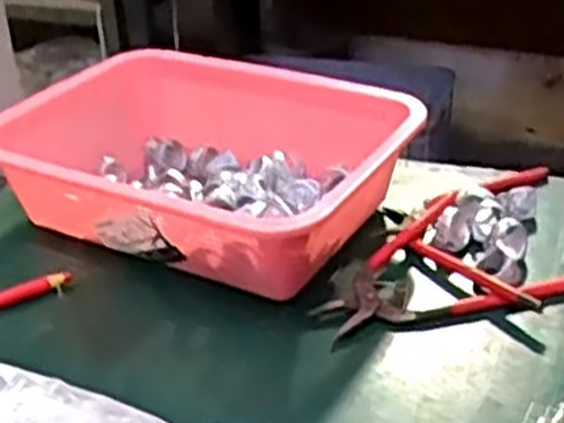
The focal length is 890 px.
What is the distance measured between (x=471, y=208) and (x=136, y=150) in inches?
10.45

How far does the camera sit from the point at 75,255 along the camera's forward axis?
0.584m

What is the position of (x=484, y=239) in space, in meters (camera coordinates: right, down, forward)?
(0.130, 0.018, 0.564)

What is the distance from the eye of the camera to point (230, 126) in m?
0.667

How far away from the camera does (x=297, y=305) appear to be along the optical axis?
1.684 feet

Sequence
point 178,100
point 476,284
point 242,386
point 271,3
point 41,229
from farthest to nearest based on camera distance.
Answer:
point 271,3, point 178,100, point 41,229, point 476,284, point 242,386

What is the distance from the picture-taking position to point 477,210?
57.3 cm

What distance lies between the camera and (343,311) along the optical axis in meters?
0.505

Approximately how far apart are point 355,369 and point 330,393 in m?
0.022

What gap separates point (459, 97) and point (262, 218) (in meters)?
1.619

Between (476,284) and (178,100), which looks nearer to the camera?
(476,284)

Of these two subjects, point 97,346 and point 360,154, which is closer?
point 97,346

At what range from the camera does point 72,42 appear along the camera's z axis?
2021 mm

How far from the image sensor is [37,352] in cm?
50.8

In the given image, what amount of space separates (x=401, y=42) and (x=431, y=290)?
1564mm

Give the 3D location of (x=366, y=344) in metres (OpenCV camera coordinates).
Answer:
(0.047, 0.074, 0.491)

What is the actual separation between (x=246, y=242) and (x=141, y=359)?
0.088 m

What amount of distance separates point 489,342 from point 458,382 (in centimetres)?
3.2

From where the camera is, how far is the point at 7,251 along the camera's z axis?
0.599 m

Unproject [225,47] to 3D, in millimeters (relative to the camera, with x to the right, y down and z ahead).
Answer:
(-127, -369, 2004)

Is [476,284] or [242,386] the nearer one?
[242,386]

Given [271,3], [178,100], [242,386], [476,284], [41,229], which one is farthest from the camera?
[271,3]

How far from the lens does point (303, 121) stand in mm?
640
